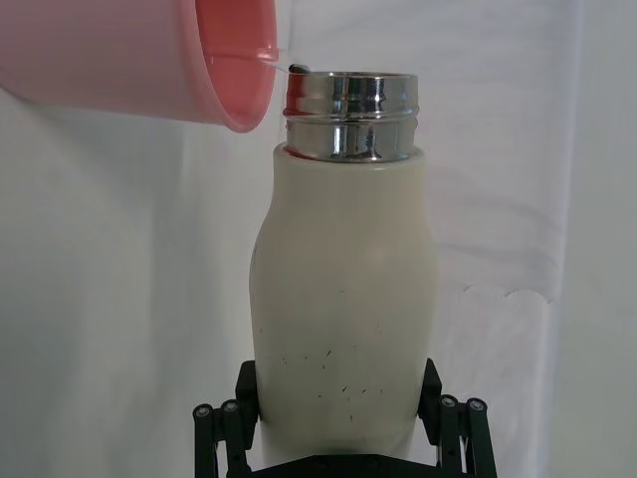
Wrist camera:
Let me know the depth of the thermos @ x=343, y=299.
A: 3 inches
B: 4 inches

B

distance from the spot at pixel x=513, y=272 to the thermos @ x=343, y=299?
A: 12 inches
B: 25 inches

A

Does the spot at pixel x=125, y=187 sit beyond the 20 inches mark from the camera?
A: No
B: Yes

A

Please estimate how far the spot at pixel x=305, y=334 lies from the spot at pixel x=125, y=187.
A: 5 inches
B: 4 inches

A

How far apart, point to point, are the spot at pixel x=615, y=181 and the spot at pixel x=108, y=178?
A: 17 inches
B: 12 inches
C: 8 inches
D: 24 inches

A

what is distance of the spot at pixel x=305, y=334 to the camera
A: 10 inches
B: 5 inches

B

Which is the more distant of the spot at pixel x=108, y=178 and the spot at pixel x=513, y=272?
A: the spot at pixel x=108, y=178
B: the spot at pixel x=513, y=272

B

